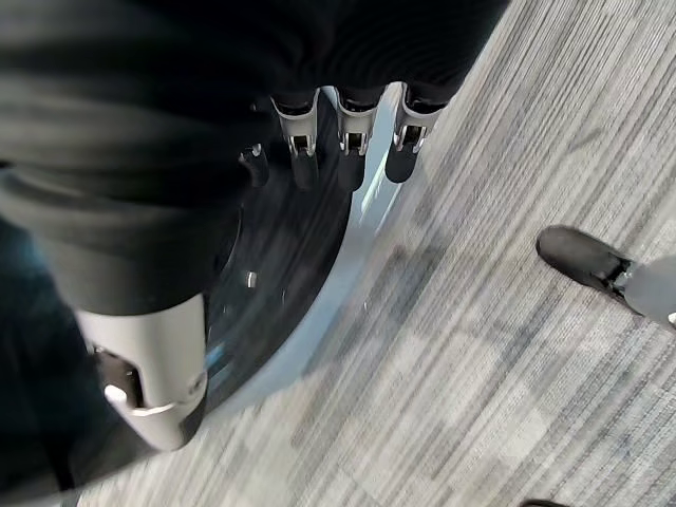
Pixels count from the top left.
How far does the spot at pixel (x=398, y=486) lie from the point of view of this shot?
63.4 centimeters
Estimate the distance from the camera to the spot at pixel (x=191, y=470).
91.2 centimeters
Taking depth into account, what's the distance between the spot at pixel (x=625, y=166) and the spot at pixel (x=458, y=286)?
28.6 centimeters
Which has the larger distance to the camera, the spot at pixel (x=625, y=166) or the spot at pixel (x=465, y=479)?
the spot at pixel (x=465, y=479)
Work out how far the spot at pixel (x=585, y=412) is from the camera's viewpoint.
50.4 centimeters
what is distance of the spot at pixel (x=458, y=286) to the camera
58.0 centimeters
